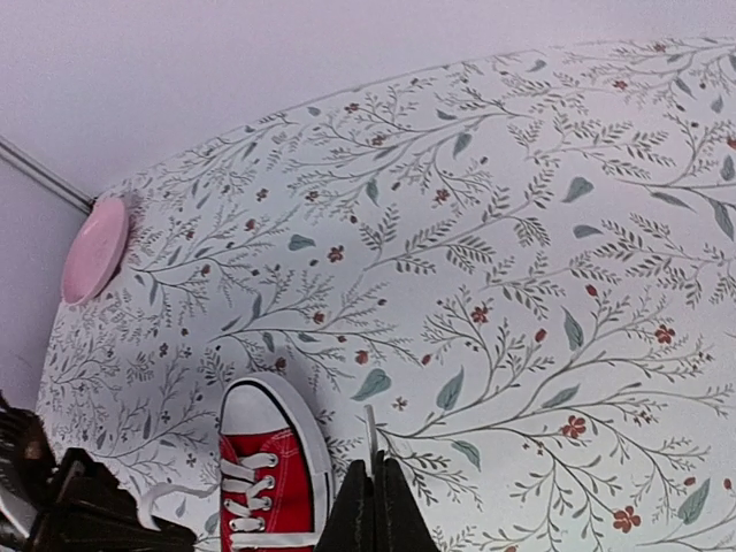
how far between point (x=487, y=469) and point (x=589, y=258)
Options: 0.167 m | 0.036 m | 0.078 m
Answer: 0.167 m
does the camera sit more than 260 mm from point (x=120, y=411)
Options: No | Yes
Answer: Yes
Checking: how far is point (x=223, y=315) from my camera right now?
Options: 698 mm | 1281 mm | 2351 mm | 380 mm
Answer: 380 mm
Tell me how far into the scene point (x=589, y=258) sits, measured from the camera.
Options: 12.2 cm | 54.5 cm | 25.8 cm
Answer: 25.8 cm
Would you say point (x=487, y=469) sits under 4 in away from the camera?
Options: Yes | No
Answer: No
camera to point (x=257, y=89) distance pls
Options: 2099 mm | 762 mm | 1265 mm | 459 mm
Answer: 459 mm
